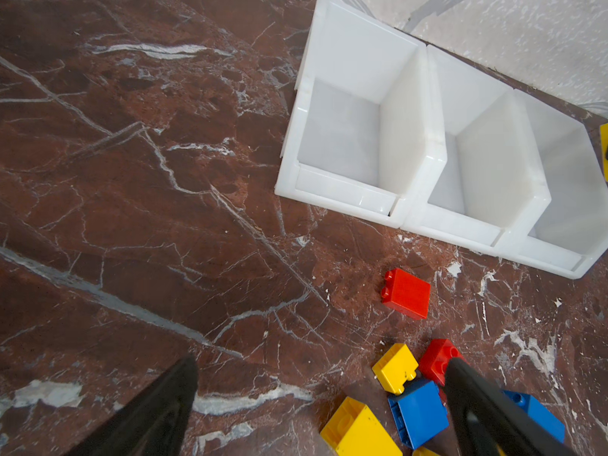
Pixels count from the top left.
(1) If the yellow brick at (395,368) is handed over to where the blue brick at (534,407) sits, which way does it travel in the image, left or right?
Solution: right
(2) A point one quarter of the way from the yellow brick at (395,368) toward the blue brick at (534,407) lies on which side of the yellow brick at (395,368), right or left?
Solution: right
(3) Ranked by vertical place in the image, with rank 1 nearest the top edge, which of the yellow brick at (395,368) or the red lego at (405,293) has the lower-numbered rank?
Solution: the red lego
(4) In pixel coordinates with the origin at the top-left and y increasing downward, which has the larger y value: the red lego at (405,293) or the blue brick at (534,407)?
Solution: the blue brick
